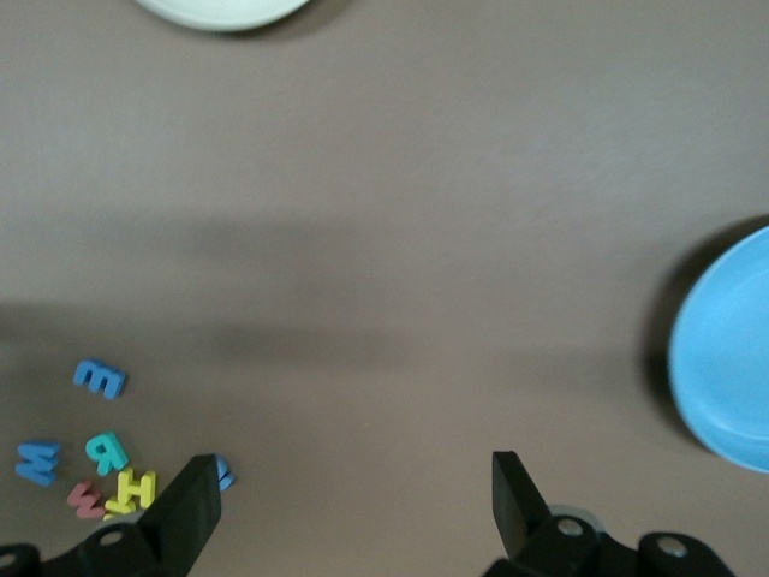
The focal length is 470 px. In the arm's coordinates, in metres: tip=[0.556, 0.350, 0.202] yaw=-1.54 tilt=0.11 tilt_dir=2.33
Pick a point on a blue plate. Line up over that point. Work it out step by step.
Blue plate: at (727, 362)
Where the gripper would land: (391, 318)
Gap right in the image: about 0.255 m
Gap up in the image: about -0.032 m
Image right, in the arm's axes = (cos(yaw), sin(yaw)) = (cos(-1.54), sin(-1.54)) = (0.031, -1.000)
Image up, in the arm's axes = (-sin(yaw), cos(yaw)) = (1.000, 0.031)
Move = gap right * image right + gap up * image up = 0.255 * (0.031, -1.000) + (-0.032) * (1.000, 0.031) = (-0.024, -0.256) m
Goal = tip + move = (0.556, 0.350) + (-0.024, -0.256) = (0.532, 0.094) m
Length of the move = sqrt((-0.024)^2 + (-0.256)^2) = 0.257 m
Already lined up (within 0.02 m)? 0.257 >= 0.02, so no
